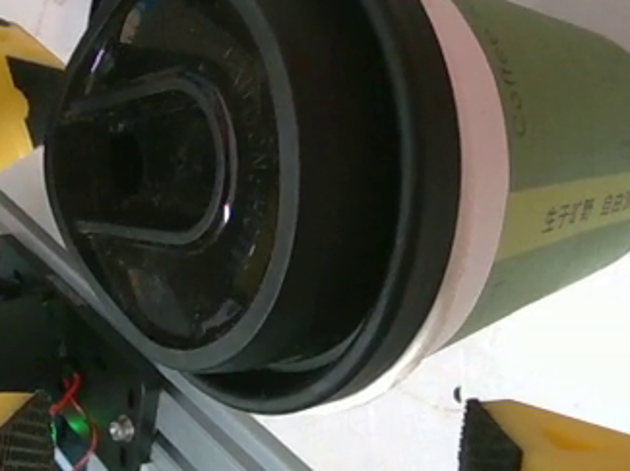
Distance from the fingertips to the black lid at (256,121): 4.3 cm.
